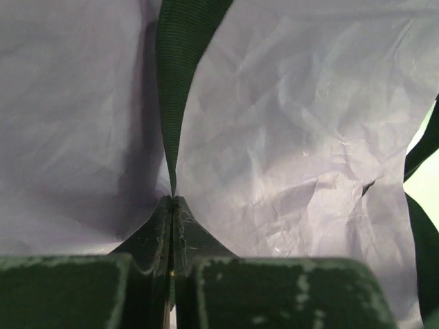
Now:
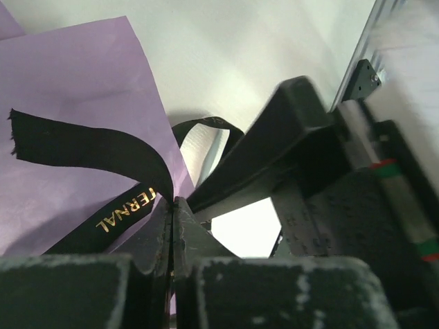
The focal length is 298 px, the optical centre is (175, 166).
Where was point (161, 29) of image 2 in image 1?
out of view
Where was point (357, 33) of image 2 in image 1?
out of view
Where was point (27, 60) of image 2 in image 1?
out of view
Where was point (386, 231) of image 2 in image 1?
moved
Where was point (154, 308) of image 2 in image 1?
on the gripper
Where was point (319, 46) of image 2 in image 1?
out of view
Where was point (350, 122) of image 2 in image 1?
moved
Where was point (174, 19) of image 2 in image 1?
out of view
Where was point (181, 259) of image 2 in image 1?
on the gripper
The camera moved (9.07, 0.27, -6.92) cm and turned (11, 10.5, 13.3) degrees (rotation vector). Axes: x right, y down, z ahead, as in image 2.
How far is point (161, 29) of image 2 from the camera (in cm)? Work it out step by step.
Match in image 1: out of view, so can't triangulate
Estimated depth ≈ 27.7 cm
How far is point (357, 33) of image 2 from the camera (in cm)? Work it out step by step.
Match in image 1: out of view, so can't triangulate
Estimated depth ≈ 45.8 cm
